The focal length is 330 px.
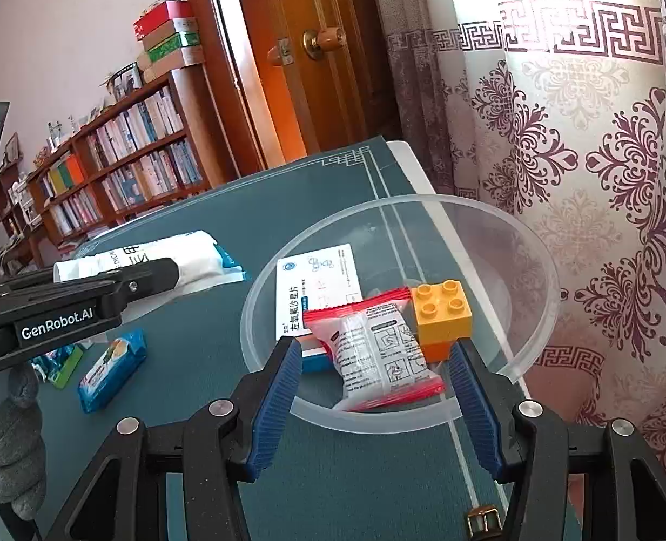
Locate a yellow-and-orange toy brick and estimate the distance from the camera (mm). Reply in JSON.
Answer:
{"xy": [439, 316], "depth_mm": 179}

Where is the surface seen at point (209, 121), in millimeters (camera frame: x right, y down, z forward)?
(-565, -644, 1297)

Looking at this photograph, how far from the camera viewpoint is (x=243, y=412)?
7.9 centimetres

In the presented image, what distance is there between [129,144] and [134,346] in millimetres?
1506

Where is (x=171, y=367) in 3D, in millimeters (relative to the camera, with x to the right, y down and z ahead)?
(-149, 88, 270)

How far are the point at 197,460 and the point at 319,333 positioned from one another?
13.3 cm

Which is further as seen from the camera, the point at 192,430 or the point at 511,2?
the point at 511,2

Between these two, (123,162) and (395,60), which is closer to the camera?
(395,60)

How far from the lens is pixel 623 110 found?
169 mm

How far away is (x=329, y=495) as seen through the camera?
15.4 centimetres

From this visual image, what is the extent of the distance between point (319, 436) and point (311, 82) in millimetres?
645

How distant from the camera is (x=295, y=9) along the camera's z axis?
52.1cm

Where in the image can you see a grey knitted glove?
(5,440)

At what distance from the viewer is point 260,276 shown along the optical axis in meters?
0.277

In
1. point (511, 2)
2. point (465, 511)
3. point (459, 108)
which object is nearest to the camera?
point (465, 511)

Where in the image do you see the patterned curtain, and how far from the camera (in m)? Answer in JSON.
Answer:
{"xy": [643, 160], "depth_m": 0.178}

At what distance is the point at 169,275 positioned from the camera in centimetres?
17.7

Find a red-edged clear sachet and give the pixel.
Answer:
(372, 350)

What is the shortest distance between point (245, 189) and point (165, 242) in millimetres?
387

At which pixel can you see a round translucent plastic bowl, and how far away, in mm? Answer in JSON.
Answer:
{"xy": [499, 277], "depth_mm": 236}

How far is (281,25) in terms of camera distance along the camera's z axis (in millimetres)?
517

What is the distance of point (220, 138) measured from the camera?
138.4cm
